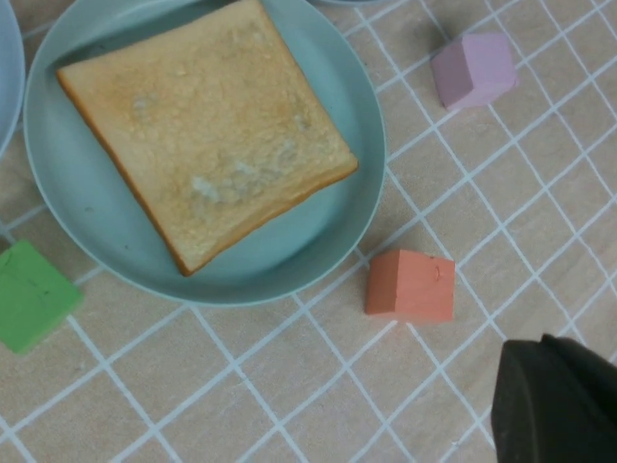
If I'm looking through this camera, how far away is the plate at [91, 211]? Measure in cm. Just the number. 29.0
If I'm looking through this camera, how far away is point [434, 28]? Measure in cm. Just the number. 39.4
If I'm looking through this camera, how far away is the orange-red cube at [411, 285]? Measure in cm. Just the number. 30.9
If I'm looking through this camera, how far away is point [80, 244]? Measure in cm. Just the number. 26.9
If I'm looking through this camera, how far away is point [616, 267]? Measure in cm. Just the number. 40.6
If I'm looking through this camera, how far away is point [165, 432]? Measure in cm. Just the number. 28.2
